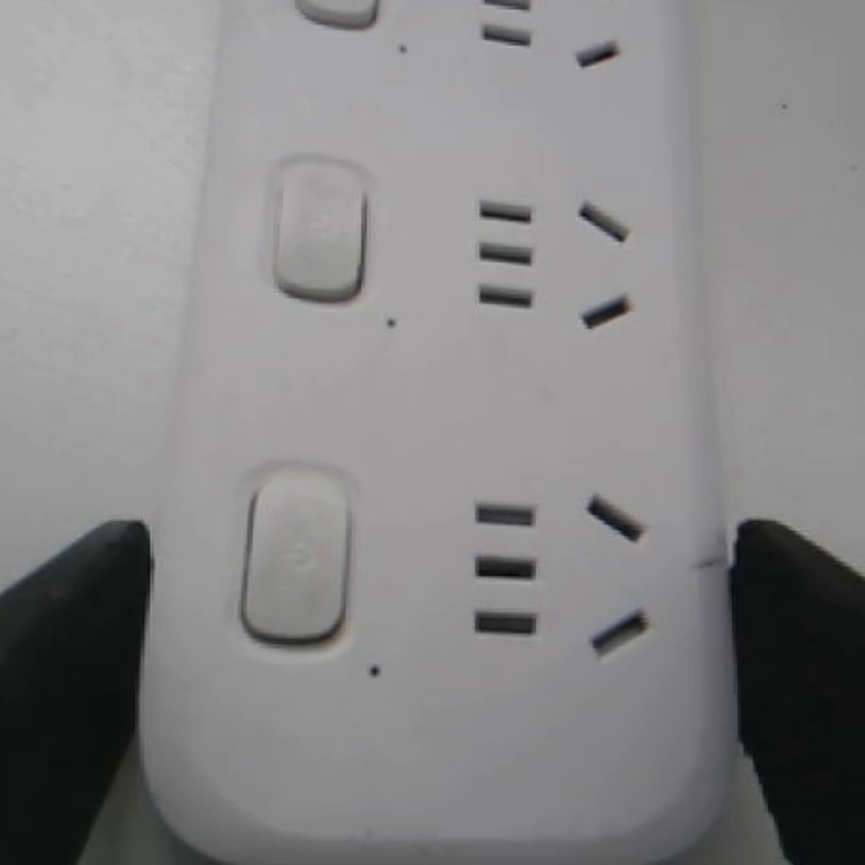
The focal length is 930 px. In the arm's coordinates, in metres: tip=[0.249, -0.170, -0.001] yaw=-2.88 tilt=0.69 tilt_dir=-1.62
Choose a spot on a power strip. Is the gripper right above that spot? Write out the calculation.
Power strip: at (440, 403)
Going straight down, the gripper lands at: (448, 627)
Offset right in the image ≈ -0.004 m
Offset up in the image ≈ 0.027 m
Image right, in the arm's axes = (cos(yaw), sin(yaw)) = (cos(-2.88), sin(-2.88)) = (-0.966, -0.259)
Image up, in the arm's axes = (-sin(yaw), cos(yaw)) = (0.259, -0.966)
Move = offset right × image right + offset up × image up = -0.004 × (-0.966, -0.259) + 0.027 × (0.259, -0.966) = (0.011, -0.025) m
New position = tip + move = (0.249, -0.170) + (0.011, -0.025) = (0.260, -0.195) m
Distance to move = √(0.011² + (-0.025)²) = 0.027 m
Lined up (within 0.02 m)? 0.027 ≥ 0.02, so no
